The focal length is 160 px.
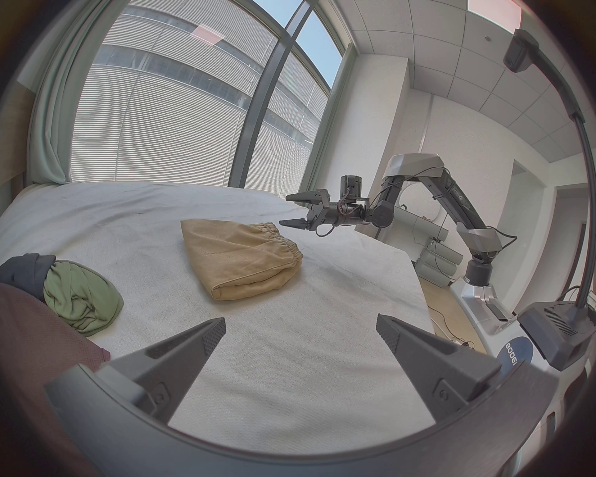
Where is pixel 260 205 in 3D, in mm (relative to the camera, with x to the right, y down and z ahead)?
(-227, -204, 953)

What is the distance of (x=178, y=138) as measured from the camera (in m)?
0.858

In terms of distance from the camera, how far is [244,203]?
86.6cm

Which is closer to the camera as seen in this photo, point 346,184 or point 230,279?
point 230,279

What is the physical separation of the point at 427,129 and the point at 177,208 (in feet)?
10.901

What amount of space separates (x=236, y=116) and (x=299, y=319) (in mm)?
1596

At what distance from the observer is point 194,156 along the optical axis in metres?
1.035

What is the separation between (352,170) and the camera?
191.2 centimetres

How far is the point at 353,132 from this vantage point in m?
1.790

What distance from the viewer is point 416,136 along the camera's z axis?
1.944m

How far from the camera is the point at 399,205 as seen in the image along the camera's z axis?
7.396ft

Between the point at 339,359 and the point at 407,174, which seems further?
the point at 407,174

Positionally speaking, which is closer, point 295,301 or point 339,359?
point 339,359

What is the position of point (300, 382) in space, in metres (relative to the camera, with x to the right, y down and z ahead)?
(0.003, 0.175, 0.155)

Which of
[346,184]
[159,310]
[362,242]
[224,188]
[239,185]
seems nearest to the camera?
[159,310]

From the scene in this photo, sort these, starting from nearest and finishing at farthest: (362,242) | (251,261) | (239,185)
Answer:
1. (251,261)
2. (362,242)
3. (239,185)

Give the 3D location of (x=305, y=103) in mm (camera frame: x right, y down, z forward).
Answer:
(88, -1618, 1572)

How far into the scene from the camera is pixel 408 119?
75.75 inches

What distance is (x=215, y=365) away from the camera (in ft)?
0.471

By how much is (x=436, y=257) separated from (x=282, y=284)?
246.9 cm

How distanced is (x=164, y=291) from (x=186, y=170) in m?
1.217

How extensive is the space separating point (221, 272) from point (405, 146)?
3.015m

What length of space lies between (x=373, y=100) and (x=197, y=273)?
259.7 cm
